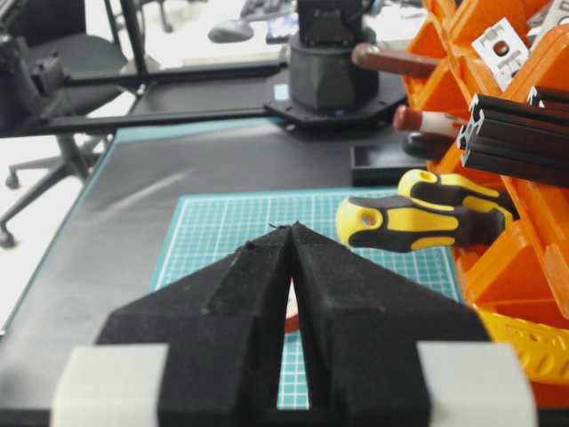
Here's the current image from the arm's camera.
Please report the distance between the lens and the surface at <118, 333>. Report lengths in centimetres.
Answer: approx. 7.4cm
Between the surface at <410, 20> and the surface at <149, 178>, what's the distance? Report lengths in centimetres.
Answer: approx. 64.9cm
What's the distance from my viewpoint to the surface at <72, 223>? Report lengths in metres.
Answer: approx. 0.633m
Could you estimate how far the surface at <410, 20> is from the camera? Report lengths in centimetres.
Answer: approx. 108.4cm
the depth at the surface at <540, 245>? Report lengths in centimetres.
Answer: approx. 19.0cm
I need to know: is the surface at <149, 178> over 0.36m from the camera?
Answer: yes
